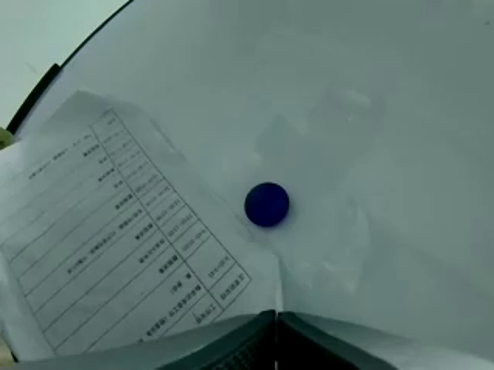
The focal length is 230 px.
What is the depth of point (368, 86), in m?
0.19
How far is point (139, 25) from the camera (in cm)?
31.7
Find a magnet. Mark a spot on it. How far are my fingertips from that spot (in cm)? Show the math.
Where the fingertips would meet: pixel (261, 300), depth ~ 10.7 cm
Magnet: pixel (267, 204), depth ~ 16.0 cm
Ahead = object depth - fingertip depth = 16.0 - 10.7 = 5.3 cm
Right of the fingertips ~ 0.1 cm
Down from the fingertips ~ -4.3 cm
Straight-line distance = sqrt(ahead**2 + right**2 + down**2) = sqrt(5.3**2 + 0.1**2 + (-4.3)**2) = 6.8 cm
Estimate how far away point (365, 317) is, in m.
0.13
